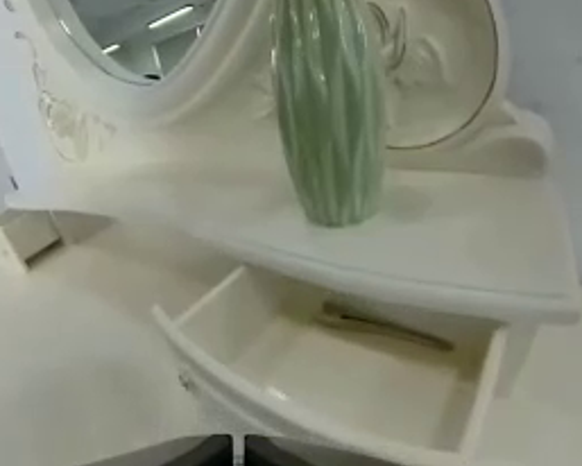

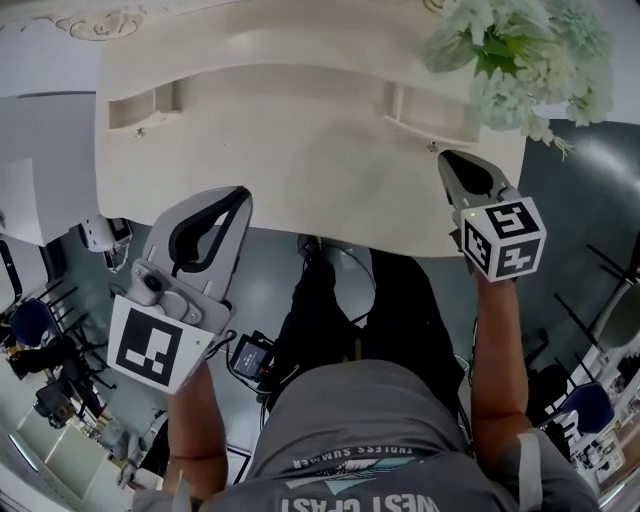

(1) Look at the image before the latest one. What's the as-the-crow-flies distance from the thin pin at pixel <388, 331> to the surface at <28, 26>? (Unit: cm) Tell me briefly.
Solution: I get 63.2 cm.
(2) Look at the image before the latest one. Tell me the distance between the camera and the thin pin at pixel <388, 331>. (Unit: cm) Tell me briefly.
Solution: The depth is 21.9 cm.
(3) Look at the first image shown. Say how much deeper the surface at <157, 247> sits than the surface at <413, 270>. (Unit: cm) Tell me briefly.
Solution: Something like 25.4 cm.
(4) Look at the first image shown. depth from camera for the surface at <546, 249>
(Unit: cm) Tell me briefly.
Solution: It's about 14.5 cm away.
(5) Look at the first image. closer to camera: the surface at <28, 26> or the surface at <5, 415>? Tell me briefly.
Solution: Pretty sure it's the surface at <5, 415>.
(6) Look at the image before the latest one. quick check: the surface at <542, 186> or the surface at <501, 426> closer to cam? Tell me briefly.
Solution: Pretty sure it's the surface at <501, 426>.
